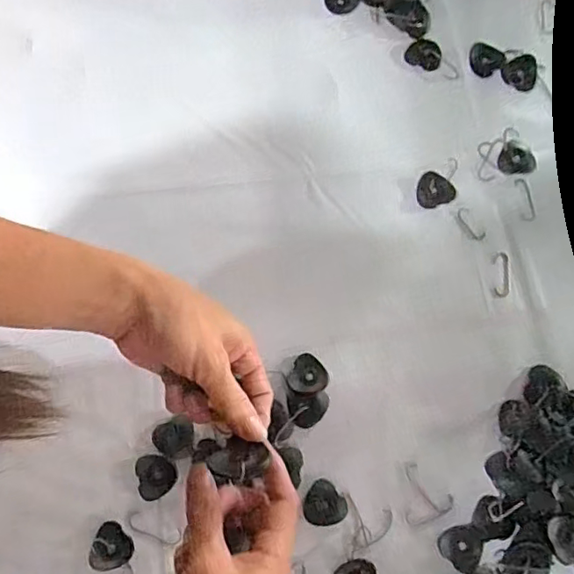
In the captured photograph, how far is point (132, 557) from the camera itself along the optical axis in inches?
18.15

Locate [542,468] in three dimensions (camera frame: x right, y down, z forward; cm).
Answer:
(21.2, 15.0, 46.6)

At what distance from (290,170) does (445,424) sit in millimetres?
272

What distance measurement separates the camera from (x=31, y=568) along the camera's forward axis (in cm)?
46.4

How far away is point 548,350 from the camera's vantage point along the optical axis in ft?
1.644

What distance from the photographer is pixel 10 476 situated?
463 millimetres

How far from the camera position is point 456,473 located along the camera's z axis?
1.560ft

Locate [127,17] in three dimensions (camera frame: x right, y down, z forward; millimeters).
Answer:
(-165, -280, 583)

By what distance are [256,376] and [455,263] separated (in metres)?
0.253

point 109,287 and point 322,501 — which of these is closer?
point 109,287

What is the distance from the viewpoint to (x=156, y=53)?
22.70 inches

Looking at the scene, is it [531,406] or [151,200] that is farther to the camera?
[151,200]

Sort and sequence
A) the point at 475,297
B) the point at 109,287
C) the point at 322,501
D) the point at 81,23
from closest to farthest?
1. the point at 109,287
2. the point at 322,501
3. the point at 475,297
4. the point at 81,23

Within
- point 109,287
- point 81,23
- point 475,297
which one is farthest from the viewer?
point 81,23

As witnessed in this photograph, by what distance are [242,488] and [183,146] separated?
340mm

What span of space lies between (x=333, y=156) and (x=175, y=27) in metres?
0.217

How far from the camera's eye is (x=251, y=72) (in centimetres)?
57.5

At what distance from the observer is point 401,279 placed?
1.709ft

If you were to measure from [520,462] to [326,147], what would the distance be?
1.084 feet

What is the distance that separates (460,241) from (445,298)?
0.058m

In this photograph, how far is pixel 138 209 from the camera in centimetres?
53.5

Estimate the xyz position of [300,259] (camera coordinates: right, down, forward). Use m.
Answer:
(0.013, -0.026, 0.524)

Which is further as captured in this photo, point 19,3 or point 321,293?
point 19,3
